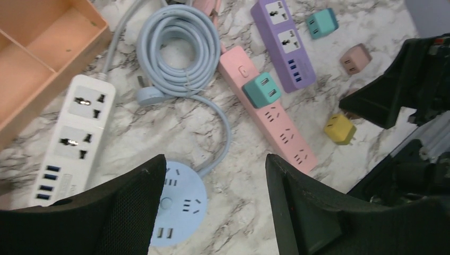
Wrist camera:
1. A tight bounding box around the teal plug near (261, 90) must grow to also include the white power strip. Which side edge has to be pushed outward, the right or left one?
left
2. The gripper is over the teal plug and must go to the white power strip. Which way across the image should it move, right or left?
left
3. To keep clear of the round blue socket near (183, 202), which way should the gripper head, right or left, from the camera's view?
right
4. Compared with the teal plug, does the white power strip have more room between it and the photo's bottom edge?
no
